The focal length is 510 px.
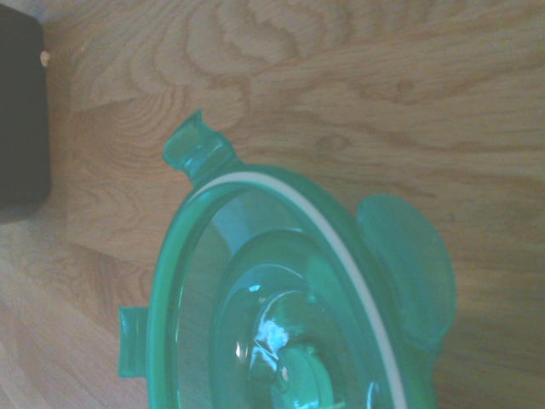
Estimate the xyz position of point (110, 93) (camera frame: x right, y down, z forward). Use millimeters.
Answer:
(-105, -68, 334)

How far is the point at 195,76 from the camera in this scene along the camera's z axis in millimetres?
249

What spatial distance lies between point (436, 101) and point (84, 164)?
0.968 ft

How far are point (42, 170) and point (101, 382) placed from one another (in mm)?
190

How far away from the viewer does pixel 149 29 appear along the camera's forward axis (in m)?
0.287

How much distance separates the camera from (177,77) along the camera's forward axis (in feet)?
0.866

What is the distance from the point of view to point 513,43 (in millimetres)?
128

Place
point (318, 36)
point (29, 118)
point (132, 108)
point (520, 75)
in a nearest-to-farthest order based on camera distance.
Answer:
point (520, 75) → point (318, 36) → point (132, 108) → point (29, 118)

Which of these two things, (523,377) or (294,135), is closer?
(523,377)

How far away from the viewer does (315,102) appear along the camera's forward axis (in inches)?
7.23

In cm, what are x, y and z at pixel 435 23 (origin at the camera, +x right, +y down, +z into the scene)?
(4.5, -4.9, 14.5)

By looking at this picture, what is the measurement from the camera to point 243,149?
0.720 feet

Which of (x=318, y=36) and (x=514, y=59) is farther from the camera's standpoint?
(x=318, y=36)

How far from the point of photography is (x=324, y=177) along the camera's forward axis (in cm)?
18.1

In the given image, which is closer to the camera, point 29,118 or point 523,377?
point 523,377

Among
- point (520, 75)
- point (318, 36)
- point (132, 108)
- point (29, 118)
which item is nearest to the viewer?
point (520, 75)

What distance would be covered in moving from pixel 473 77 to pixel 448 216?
0.038 m

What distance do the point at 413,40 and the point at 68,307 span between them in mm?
354

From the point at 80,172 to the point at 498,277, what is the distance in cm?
32.4

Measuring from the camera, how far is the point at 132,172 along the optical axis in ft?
1.020

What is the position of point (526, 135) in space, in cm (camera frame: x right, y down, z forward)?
(6.1, -1.6, 12.6)

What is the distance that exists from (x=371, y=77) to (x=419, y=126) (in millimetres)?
25

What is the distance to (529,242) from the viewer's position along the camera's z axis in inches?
4.97
